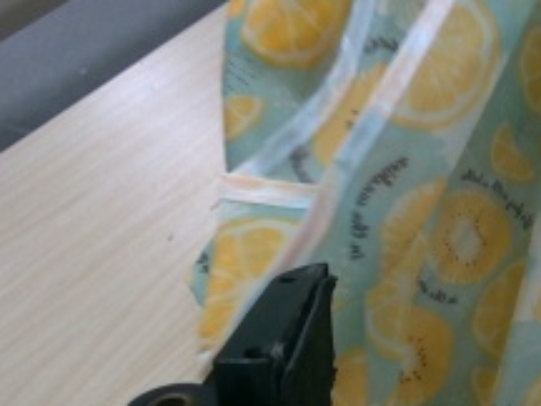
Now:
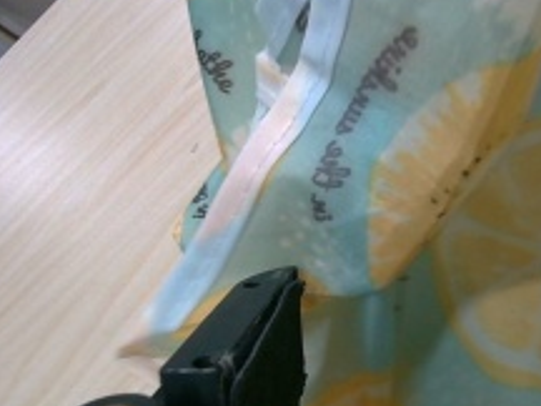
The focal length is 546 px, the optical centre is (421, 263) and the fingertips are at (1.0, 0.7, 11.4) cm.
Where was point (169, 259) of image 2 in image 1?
[157, 307]
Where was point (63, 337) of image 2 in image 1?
[50, 373]
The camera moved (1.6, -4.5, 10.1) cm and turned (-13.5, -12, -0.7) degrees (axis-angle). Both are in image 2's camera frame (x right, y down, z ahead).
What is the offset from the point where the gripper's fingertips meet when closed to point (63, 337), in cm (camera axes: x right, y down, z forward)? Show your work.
Match in image 1: (50, 373)
Lens distortion: small
With the camera's turn undone = (50, 373) rotated by (13.5, 12, 0.7) degrees = (203, 234)
Parallax in x = 203 - 63 = 140 px
Pixels from centre = 203 - 421 = -218 px
Depth = (focal length * move right - pixels from centre * move ahead) / parallax = (546 * 1.6 - (-218) * 10.1) / 140 = (873.6 - (-2201.8)) / 140 = 3075.4 / 140 = 22.0 cm
Right of the camera = (x - centre x) * depth / focal length = (63 - 421) * 22.0 / 546 = -14.4 cm
Down from the camera = (y - centre y) * depth / focal length = (337 - 263) * 22.0 / 546 = 3.0 cm
From the fingertips = (right, down, depth) - fingertips = (-14.4, 3.0, 22.0) - (1.0, 0.7, 11.4) = (-15.4, 2.3, 10.6) cm
Is that point where the fingertips would close? no
